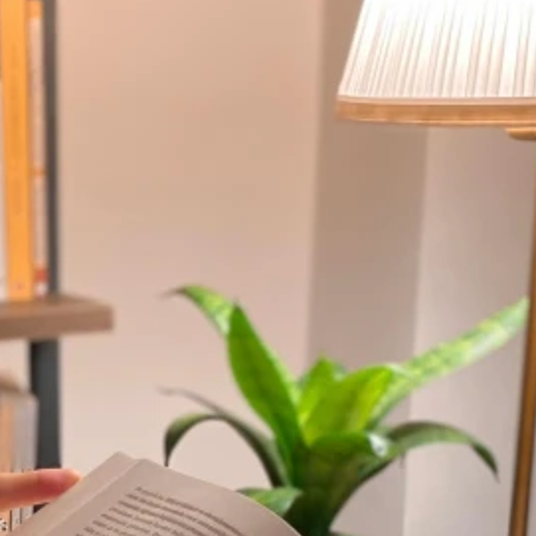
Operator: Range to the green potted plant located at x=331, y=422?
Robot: Around 113.7 centimetres
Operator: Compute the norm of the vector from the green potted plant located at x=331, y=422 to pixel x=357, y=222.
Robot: Around 35.6 centimetres
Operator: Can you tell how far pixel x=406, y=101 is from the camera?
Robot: Around 95.8 centimetres
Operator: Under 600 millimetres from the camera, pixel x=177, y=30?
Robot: No
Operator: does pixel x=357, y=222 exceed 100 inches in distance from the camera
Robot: No
